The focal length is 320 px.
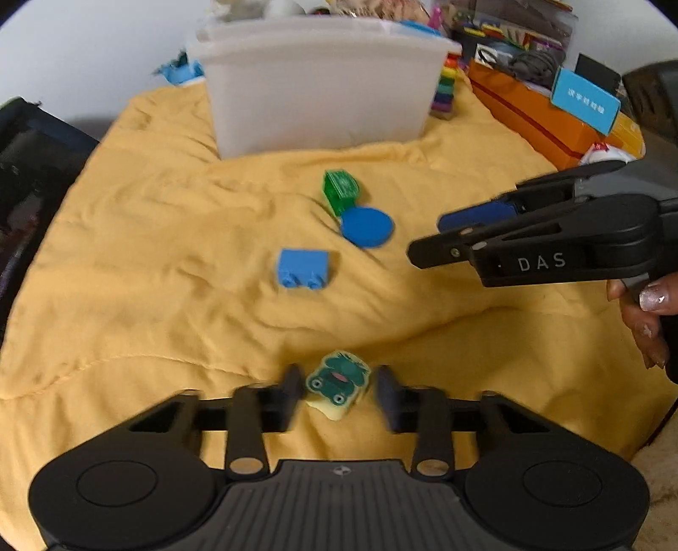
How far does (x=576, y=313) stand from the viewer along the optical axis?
19.0 centimetres

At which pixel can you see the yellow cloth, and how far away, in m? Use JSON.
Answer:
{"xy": [169, 254], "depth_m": 0.196}

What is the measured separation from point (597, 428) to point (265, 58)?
0.35m

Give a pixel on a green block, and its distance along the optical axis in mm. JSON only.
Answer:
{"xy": [341, 188], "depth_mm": 226}

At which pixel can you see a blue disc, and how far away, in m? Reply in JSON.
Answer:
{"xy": [366, 226], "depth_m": 0.221}

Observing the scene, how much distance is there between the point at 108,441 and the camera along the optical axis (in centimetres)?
5.7

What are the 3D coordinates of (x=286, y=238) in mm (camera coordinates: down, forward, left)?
(-44, 216, 37)

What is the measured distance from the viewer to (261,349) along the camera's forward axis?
16.2cm

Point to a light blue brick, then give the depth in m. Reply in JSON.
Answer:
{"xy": [303, 269], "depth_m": 0.184}

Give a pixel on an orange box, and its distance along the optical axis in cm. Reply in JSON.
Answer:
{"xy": [529, 114], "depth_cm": 35.2}

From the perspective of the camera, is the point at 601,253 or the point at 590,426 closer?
the point at 601,253

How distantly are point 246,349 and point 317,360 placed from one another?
0.125 ft

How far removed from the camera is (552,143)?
1.074 feet

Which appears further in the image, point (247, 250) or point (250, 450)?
point (247, 250)

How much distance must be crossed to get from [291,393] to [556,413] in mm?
153

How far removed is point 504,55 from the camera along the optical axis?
0.35m

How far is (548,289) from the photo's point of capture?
0.641ft

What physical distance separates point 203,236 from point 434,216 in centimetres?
18.0

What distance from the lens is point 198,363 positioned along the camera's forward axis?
0.507 ft

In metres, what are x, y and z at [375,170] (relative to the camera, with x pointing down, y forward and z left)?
(-0.119, 0.270, -0.033)

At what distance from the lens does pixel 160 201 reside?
0.23 metres

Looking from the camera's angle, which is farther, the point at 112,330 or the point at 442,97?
the point at 442,97
